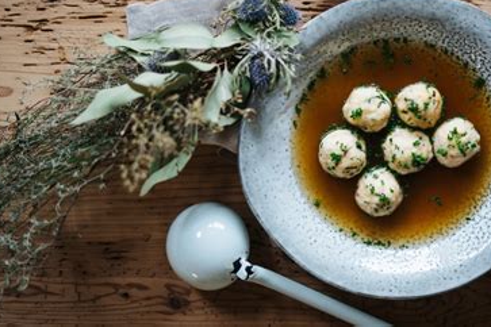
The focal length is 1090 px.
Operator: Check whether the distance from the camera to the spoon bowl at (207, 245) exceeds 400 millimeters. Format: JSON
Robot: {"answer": true}
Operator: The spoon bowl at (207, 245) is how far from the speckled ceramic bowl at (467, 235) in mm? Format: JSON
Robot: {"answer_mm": 214}
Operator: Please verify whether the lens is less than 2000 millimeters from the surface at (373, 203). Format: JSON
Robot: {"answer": true}
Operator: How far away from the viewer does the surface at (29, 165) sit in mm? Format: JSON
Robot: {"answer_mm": 874}
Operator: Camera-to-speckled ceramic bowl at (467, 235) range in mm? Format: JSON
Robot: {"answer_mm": 903}
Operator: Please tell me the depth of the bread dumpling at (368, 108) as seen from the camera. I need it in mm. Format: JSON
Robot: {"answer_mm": 890}
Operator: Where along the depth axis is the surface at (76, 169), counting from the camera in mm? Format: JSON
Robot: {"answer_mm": 874}
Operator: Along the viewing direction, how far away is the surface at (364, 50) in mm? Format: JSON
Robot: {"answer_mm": 915}
